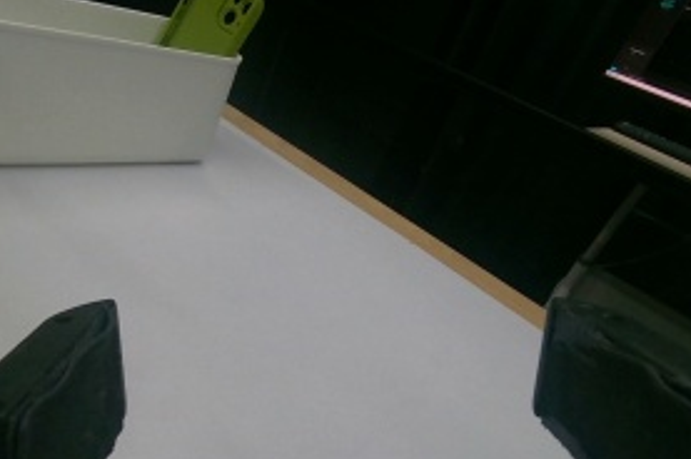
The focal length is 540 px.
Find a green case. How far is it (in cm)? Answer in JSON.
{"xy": [193, 28], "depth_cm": 44.3}
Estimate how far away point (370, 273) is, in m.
0.42
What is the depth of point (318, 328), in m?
0.33
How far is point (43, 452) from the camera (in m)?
0.07
